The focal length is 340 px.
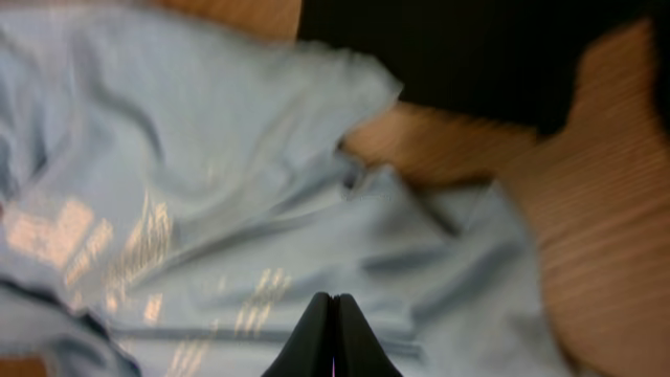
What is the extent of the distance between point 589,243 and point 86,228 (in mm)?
375

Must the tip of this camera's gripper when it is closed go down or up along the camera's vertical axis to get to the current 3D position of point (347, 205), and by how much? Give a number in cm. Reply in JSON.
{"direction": "up", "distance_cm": 2.3}

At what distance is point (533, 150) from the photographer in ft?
0.584

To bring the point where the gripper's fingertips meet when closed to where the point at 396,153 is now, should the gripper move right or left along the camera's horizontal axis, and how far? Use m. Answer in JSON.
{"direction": "right", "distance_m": 0.038}

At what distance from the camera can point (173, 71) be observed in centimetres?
21.8

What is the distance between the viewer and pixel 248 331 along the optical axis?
28.2cm

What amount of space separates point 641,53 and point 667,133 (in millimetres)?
41

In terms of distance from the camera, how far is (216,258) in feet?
0.856

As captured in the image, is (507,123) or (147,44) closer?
(507,123)

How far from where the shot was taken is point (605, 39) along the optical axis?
0.153 m

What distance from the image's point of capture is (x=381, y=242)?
0.211 meters

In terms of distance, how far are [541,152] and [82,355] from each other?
16.83 inches

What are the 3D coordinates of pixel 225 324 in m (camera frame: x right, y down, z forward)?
(-0.091, 0.117, 0.289)

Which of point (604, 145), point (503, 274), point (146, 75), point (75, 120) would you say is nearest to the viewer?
point (604, 145)

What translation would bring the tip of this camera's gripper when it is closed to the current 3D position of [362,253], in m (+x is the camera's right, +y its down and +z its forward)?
(0.020, 0.008, 0.122)

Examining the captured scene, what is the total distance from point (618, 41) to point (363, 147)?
12.8 cm

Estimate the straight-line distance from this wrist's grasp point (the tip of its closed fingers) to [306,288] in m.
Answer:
0.157

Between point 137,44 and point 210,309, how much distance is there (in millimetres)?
210

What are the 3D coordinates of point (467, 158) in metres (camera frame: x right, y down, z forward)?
(0.075, -0.016, 0.188)

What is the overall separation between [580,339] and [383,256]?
0.134 meters

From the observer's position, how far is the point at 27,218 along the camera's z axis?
1.005 ft

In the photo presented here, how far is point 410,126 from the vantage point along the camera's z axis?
19.0 centimetres

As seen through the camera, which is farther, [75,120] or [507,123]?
[75,120]

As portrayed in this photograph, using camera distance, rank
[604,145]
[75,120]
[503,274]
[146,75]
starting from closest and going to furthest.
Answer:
[604,145] < [503,274] < [146,75] < [75,120]

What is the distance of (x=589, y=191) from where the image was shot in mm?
178

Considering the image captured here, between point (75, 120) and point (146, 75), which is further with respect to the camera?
point (75, 120)

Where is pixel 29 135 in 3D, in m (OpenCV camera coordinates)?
(-0.247, -0.042, 0.274)
